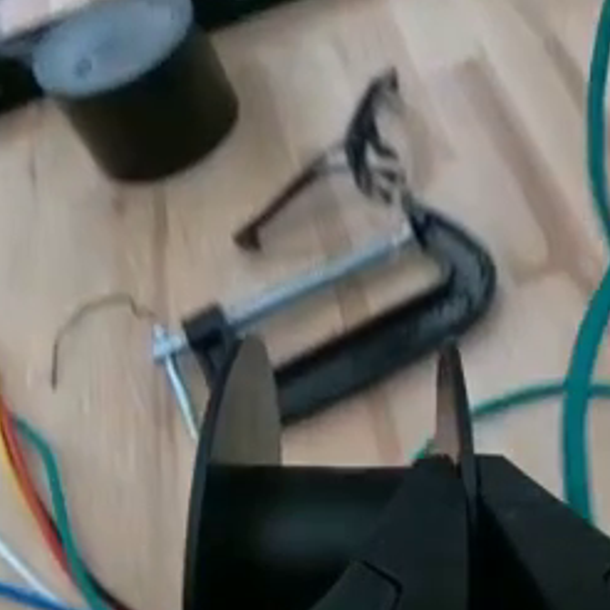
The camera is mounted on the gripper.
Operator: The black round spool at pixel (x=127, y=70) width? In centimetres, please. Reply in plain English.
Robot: Somewhere near 9.6 centimeters.
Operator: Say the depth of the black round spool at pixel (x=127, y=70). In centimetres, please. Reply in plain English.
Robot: I'd estimate 45.9 centimeters.
